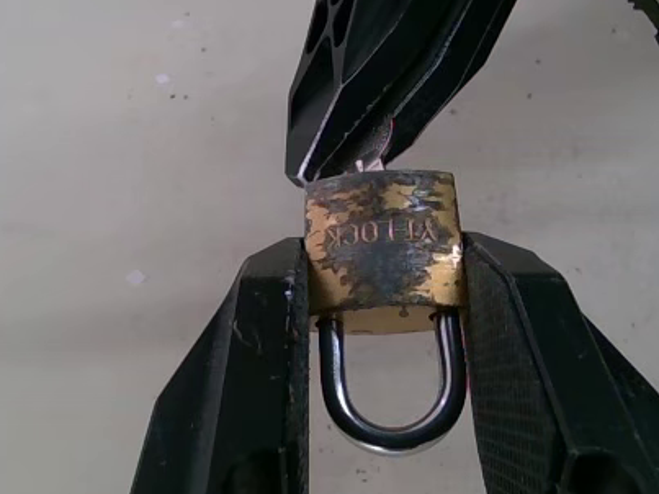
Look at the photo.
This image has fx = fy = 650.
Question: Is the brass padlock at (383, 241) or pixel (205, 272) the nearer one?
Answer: The brass padlock at (383, 241).

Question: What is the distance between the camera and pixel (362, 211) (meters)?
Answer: 0.098 metres.

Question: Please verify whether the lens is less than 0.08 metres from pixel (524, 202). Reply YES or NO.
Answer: NO.

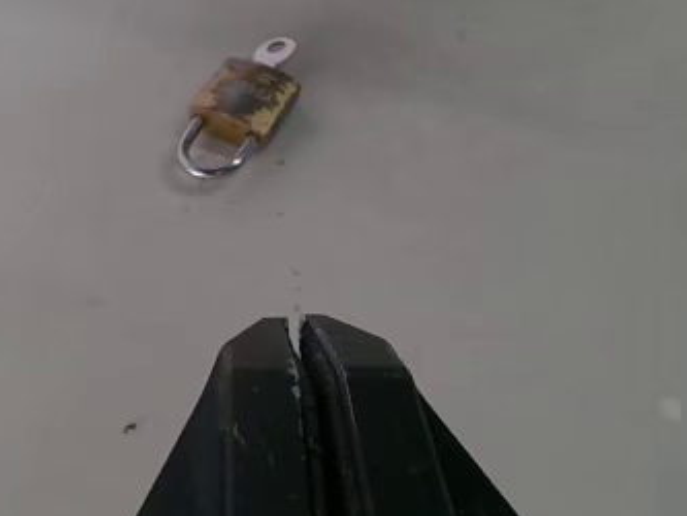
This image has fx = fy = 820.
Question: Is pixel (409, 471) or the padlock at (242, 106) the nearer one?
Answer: Pixel (409, 471).

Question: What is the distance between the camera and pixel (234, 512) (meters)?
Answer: 0.063 metres.

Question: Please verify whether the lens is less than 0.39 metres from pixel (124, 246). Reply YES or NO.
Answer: YES.

